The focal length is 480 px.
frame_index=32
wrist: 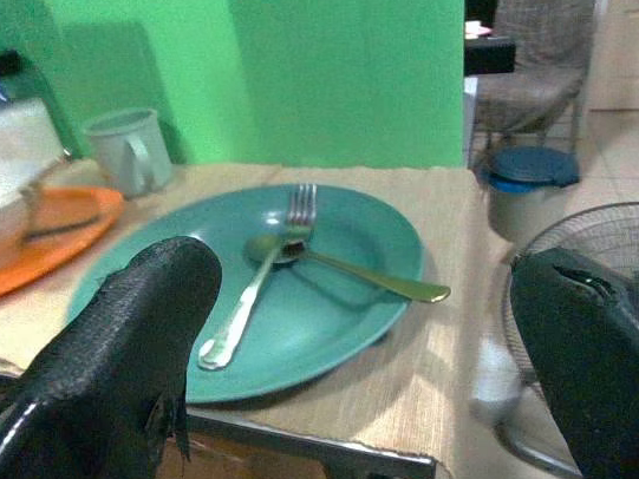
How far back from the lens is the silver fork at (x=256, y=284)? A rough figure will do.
340 millimeters.

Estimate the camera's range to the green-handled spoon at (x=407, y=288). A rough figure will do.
278 millimeters.

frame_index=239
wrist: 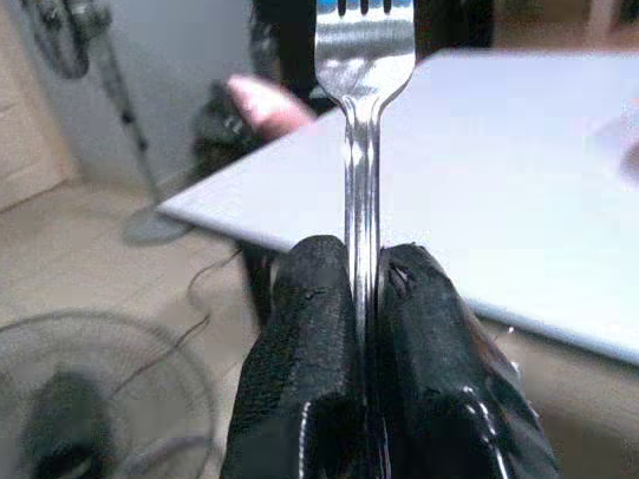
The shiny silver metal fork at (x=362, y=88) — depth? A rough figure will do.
112 millimeters.

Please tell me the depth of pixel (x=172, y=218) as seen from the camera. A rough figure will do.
517 millimeters.

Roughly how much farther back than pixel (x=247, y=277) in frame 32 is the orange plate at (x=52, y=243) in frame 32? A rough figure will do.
95 millimeters.

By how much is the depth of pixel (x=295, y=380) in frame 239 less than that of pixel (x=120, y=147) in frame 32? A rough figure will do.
442 millimeters.

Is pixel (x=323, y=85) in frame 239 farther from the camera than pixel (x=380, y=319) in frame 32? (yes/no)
No.

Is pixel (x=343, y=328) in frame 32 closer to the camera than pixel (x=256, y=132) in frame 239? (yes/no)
Yes.

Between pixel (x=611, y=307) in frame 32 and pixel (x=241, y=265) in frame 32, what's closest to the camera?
Pixel (x=611, y=307) in frame 32.

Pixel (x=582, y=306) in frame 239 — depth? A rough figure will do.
316 millimeters.

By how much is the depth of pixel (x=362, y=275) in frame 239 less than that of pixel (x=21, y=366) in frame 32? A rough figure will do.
225 millimeters.

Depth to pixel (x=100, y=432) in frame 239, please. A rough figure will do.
787 millimeters.

